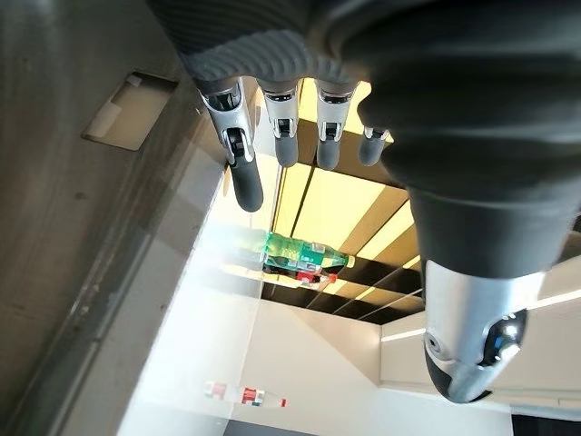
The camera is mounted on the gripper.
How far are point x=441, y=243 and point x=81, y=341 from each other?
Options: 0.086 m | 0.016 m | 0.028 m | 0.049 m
0.086 m
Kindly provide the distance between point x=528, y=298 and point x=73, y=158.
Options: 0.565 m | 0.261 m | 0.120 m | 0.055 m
0.120 m
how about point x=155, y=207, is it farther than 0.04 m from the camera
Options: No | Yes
Yes
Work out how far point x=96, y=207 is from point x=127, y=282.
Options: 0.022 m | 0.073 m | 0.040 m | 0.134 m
0.022 m
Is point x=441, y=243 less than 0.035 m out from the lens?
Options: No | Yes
No
